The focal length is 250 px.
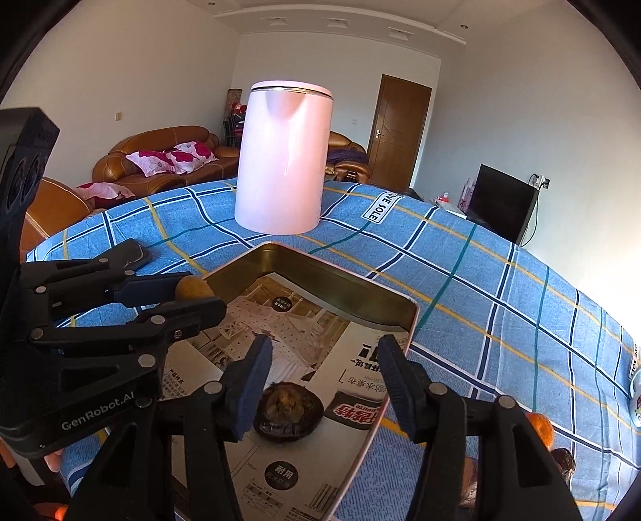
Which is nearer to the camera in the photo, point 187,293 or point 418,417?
point 418,417

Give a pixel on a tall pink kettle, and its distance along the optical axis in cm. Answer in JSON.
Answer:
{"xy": [283, 160], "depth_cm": 29.0}

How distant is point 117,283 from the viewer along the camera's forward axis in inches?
4.09

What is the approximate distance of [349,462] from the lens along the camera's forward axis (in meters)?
0.11

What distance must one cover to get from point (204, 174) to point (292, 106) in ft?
7.49

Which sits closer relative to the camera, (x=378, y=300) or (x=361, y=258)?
(x=378, y=300)

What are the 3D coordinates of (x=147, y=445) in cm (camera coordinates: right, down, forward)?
(-4.9, 4.7, 4.2)

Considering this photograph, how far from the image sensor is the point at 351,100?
129.91 inches

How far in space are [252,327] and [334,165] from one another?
10.592ft

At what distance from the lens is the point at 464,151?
87.75 inches

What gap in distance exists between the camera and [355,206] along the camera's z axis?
413 millimetres

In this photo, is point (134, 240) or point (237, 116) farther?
point (237, 116)

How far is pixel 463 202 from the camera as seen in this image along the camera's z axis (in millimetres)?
2023

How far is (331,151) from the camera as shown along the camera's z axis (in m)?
3.18

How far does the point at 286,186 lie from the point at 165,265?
0.18m

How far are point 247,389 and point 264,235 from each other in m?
0.28

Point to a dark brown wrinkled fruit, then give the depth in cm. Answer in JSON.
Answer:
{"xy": [288, 417], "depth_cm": 11.7}

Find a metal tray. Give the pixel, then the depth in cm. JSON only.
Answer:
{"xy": [336, 281], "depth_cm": 21.4}

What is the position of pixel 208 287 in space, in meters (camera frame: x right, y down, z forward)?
(-0.069, 0.007, 0.136)

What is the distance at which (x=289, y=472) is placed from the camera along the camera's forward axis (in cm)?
10.5
